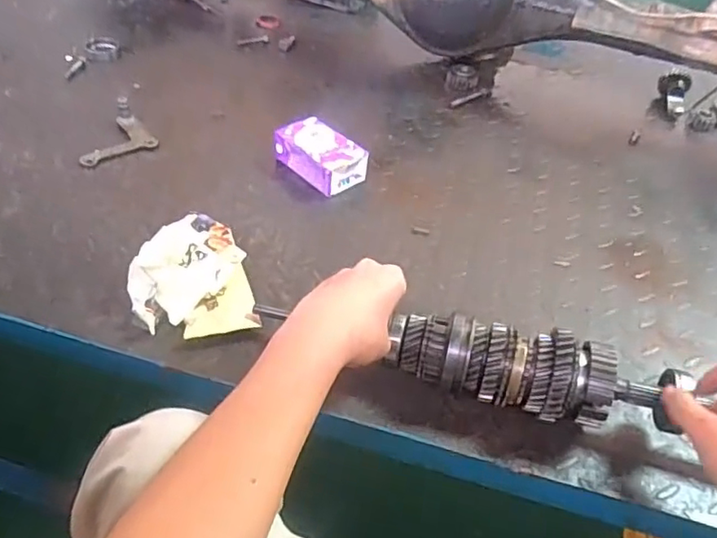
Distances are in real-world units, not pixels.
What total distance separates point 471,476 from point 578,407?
0.104 meters

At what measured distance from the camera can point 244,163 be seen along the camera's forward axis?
2.479 ft

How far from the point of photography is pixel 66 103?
2.671 feet

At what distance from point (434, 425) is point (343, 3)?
34.51 inches

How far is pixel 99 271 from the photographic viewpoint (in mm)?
600

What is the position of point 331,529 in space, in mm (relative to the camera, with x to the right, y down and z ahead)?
(-35, 335, 763)

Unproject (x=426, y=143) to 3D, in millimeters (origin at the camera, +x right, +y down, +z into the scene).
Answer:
(93, -171, 812)

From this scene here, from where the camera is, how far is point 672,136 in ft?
2.926

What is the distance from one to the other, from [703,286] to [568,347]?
0.950ft

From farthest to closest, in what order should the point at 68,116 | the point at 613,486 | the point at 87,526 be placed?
the point at 68,116
the point at 613,486
the point at 87,526

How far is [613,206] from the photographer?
2.475 ft

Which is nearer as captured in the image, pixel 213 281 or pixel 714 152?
pixel 213 281

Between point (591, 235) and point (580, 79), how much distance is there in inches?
16.48

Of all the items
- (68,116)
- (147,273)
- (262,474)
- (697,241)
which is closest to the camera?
(262,474)

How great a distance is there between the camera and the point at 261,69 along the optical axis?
3.086ft

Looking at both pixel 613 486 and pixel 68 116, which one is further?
pixel 68 116

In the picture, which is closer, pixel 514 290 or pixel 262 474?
pixel 262 474

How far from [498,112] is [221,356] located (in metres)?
0.585

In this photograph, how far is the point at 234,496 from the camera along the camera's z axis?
1.055 feet

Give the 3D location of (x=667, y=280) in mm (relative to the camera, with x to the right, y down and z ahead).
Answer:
(346, 12, 663)

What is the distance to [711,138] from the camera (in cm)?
89.4

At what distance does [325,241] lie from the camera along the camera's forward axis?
0.656 metres

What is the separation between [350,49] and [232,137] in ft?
1.087
